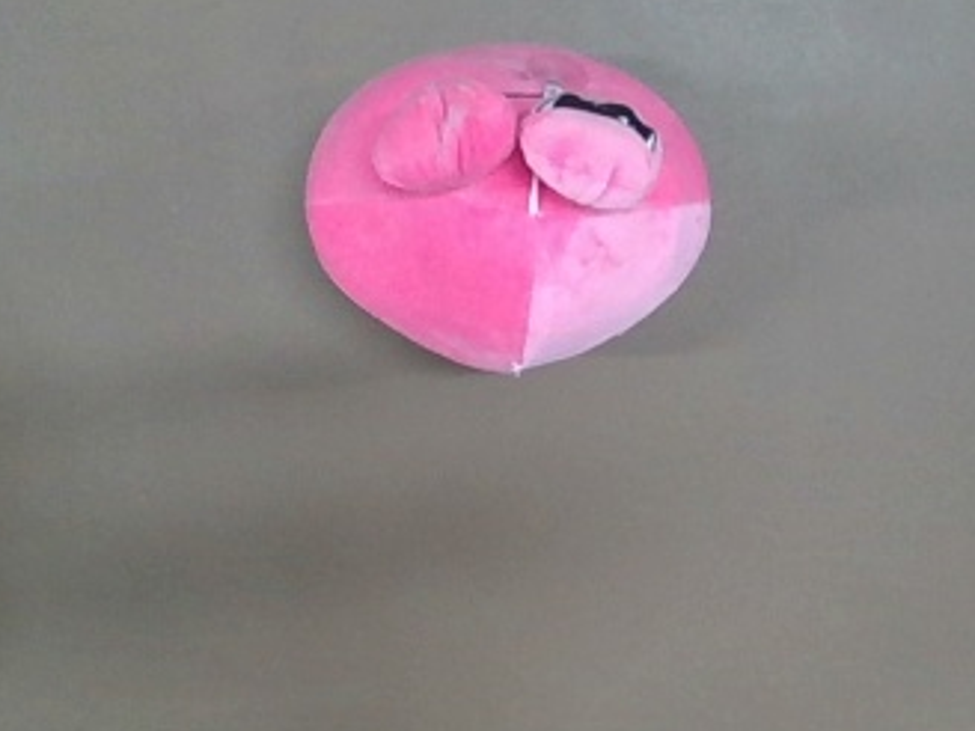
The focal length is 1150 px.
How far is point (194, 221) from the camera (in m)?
0.612
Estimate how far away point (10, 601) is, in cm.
64.8
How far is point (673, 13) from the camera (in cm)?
59.5
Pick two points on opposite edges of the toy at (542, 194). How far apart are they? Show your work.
Physical size: about 17.8 cm
Edges: (319, 259), (699, 150)
Size in the image = sqrt((699 - 319)^2 + (259 - 150)^2) = 395 px
